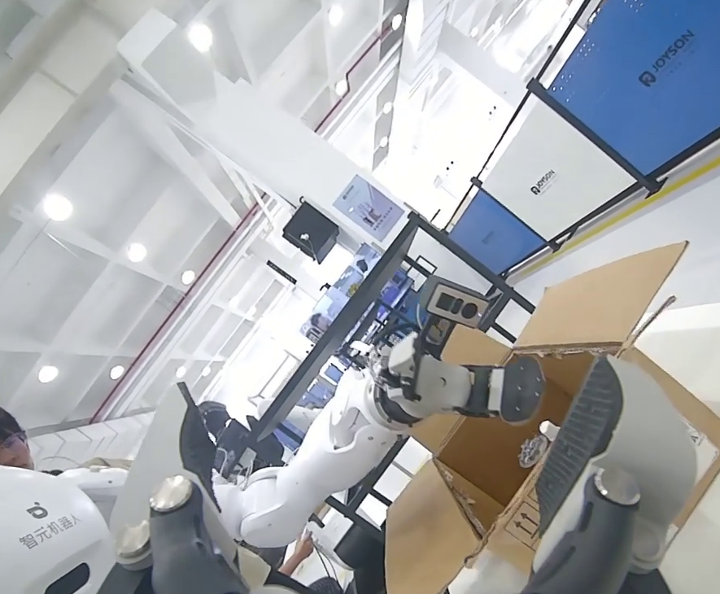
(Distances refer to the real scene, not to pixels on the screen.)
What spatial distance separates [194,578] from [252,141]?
4.531 metres

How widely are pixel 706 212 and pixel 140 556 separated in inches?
100.52

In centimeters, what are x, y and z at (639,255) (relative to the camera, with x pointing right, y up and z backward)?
(31.0, 4.6, -40.9)

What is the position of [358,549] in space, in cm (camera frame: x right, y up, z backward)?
(-1.6, -93.2, -135.4)

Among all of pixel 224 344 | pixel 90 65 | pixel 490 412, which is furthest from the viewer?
pixel 224 344

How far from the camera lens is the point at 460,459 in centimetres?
61.8

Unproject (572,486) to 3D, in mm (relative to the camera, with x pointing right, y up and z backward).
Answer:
(43, -39, -72)

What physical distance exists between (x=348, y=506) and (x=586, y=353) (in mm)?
767

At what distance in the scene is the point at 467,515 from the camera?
0.388m

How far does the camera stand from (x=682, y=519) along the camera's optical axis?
1.036 ft

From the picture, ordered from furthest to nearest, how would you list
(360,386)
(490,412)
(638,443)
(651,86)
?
(651,86) > (360,386) > (490,412) > (638,443)

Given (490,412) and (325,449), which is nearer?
(490,412)

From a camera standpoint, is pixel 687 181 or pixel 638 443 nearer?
pixel 638 443

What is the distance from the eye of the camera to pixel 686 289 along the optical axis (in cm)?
155.8

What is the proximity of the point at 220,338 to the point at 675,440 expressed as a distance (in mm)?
6389

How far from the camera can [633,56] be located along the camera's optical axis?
207.9 cm

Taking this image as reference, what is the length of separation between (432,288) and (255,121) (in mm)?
4317

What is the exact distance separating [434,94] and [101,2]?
3854mm

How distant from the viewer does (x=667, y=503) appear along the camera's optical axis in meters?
0.064

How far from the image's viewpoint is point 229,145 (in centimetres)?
420.7

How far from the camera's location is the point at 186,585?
6.1 centimetres

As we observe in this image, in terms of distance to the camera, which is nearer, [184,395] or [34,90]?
[184,395]

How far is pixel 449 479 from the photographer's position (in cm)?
51.3
